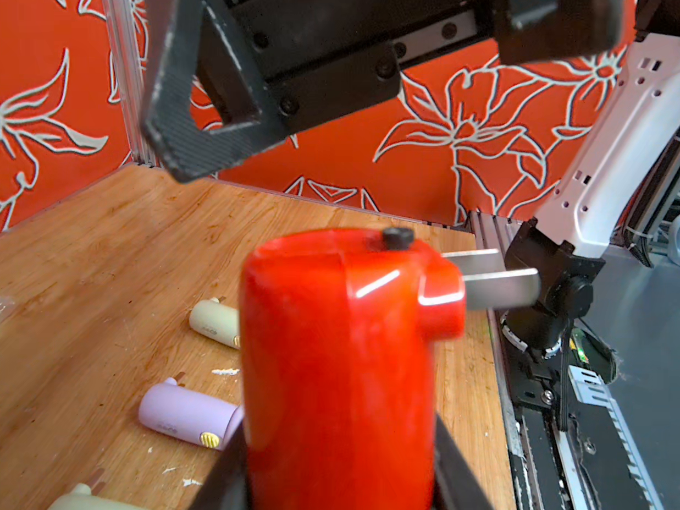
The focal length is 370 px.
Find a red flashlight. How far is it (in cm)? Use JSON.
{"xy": [334, 383], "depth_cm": 5.8}
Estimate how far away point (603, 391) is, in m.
0.42
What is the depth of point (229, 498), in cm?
6.7
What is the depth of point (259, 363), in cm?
6.1
